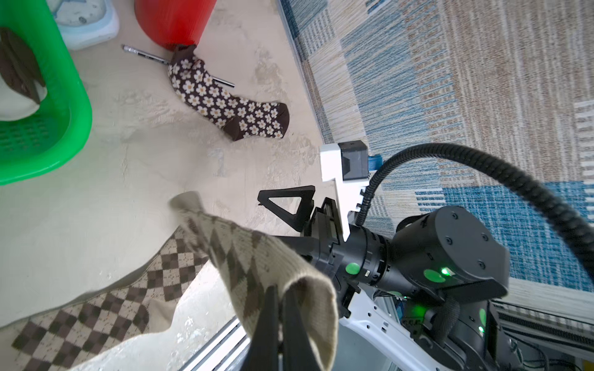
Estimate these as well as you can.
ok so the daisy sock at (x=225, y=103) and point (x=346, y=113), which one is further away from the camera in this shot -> Point (x=346, y=113), I'd say.
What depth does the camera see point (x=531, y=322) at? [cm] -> It's 47.7 centimetres away.
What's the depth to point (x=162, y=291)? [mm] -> I'd say 332 millimetres.
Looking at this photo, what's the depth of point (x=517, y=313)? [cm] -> Maybe 48.6 centimetres.
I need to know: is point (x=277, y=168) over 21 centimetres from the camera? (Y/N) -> Y.
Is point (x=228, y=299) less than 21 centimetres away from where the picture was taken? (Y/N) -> N.
